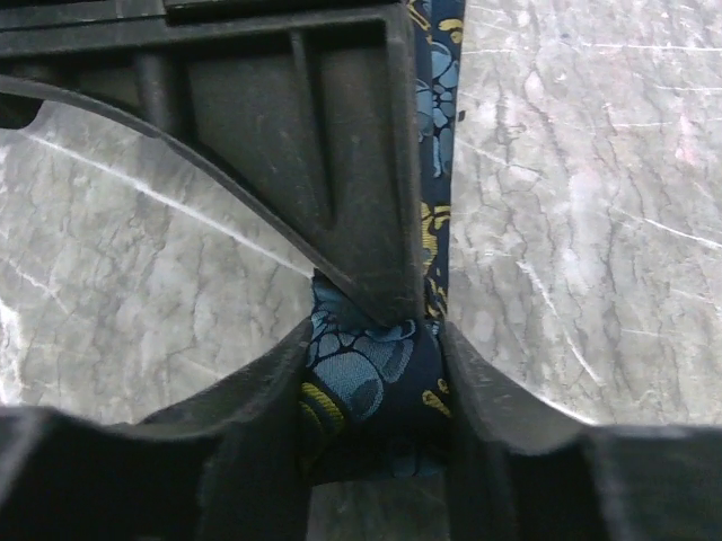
- How close are the fingertips to the fabric seen at (373, 400), distance-wise, in centimeters?
- 3.1 centimeters
